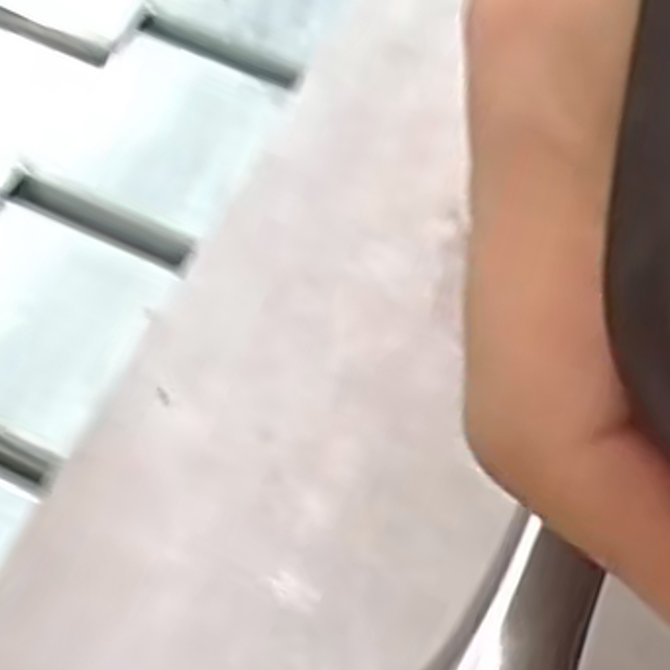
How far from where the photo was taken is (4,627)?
22.0cm

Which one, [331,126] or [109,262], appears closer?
[331,126]

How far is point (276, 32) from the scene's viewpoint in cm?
34.5

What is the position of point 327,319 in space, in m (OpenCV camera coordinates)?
(-0.002, -0.003, 0.245)

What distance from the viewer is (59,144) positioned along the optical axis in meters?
0.33

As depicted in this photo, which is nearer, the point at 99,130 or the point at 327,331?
the point at 327,331

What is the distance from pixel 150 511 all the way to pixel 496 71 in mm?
129

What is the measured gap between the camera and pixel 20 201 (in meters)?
0.32

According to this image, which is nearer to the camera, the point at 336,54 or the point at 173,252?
the point at 336,54

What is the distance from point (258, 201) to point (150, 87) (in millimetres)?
98

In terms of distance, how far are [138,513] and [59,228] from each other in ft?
0.38

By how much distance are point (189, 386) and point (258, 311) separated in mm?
20

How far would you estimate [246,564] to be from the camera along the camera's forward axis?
225mm

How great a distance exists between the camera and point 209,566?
224 millimetres

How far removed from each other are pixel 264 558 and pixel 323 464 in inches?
0.80

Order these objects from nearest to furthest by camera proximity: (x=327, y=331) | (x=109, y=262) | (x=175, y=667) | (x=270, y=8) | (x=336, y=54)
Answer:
(x=175, y=667) → (x=327, y=331) → (x=336, y=54) → (x=109, y=262) → (x=270, y=8)

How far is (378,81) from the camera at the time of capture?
0.895 ft

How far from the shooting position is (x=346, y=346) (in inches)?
9.54

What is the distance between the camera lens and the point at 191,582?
22.3cm

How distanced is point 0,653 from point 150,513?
33mm

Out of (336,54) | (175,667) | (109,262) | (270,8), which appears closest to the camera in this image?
(175,667)

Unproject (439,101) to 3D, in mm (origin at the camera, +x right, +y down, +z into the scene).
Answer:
(23, -52, 267)

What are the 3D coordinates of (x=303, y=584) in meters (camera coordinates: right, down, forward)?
(-0.005, 0.044, 0.223)
